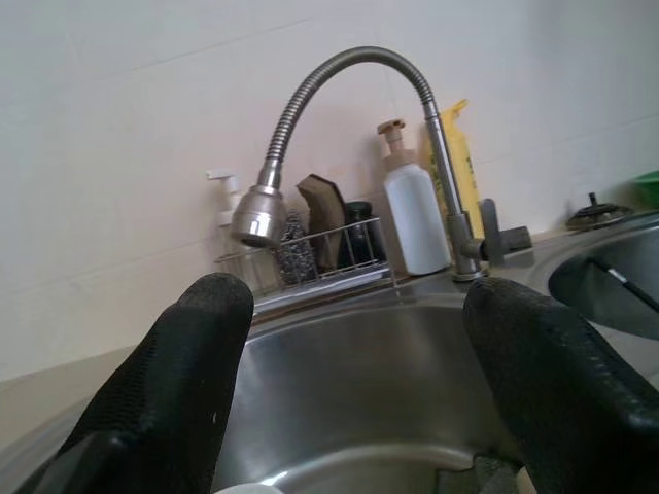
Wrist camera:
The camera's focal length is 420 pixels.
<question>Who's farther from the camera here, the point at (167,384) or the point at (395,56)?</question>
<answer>The point at (395,56)</answer>
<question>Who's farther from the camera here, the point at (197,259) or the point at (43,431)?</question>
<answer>The point at (197,259)</answer>
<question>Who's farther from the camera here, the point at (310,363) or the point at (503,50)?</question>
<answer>The point at (503,50)</answer>
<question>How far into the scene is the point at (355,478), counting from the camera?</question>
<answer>0.440 metres</answer>
